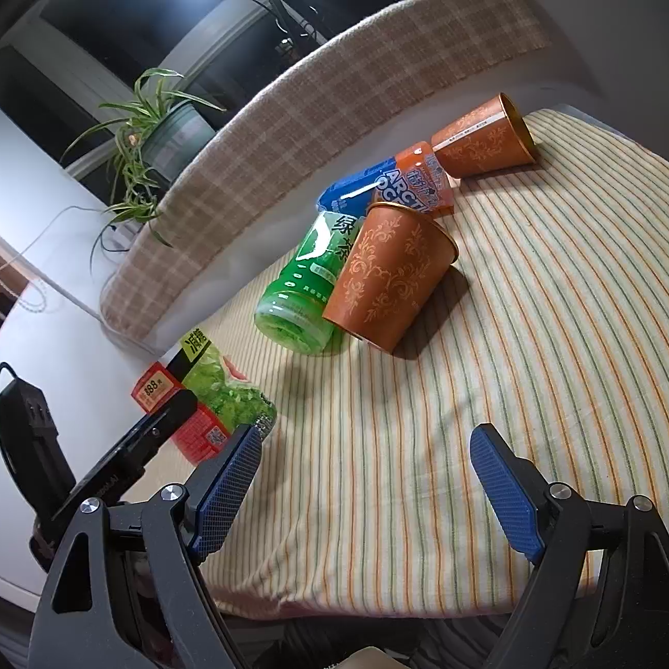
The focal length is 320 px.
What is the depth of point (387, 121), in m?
0.323
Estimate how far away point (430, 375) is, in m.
0.192
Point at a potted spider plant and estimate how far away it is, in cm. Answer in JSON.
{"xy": [161, 131], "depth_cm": 36.8}
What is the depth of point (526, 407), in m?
0.145
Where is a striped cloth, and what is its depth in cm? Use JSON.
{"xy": [607, 317], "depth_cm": 13.5}
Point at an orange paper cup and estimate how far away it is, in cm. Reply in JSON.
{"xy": [401, 254], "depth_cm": 18.3}
